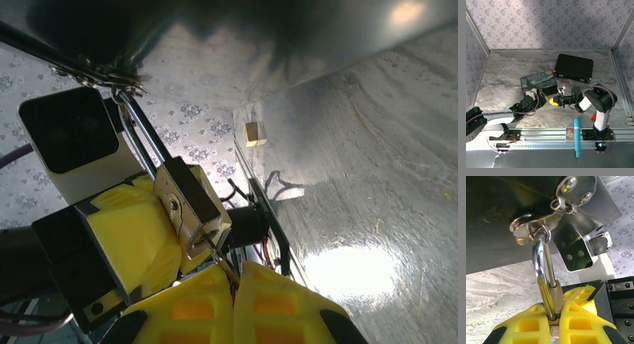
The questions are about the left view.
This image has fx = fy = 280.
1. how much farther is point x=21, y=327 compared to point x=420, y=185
~6.5 cm
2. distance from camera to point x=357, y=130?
~14.9 cm
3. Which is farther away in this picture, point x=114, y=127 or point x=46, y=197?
Point x=46, y=197
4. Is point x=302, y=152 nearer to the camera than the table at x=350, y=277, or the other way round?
The table at x=350, y=277
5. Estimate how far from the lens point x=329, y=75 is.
~17.0 cm
